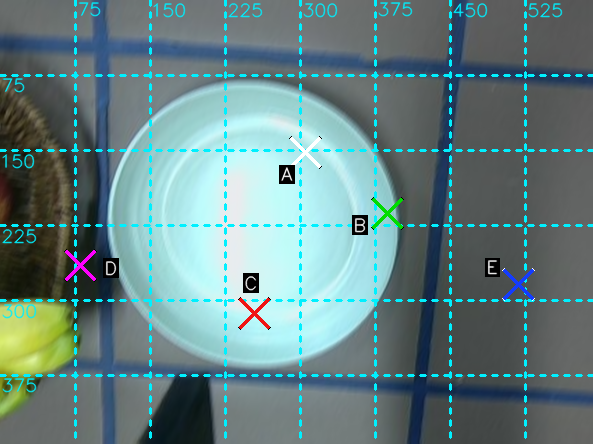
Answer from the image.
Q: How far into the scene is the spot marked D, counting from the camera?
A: That's 494 millimeters.
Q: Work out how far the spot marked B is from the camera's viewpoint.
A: Close to 441 millimeters.
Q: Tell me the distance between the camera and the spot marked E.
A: The depth is 462 millimeters.
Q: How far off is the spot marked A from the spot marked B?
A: About 70 millimeters apart.
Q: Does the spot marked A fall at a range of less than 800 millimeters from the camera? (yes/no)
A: yes
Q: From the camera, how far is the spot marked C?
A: It's roughly 477 millimeters from the lens.
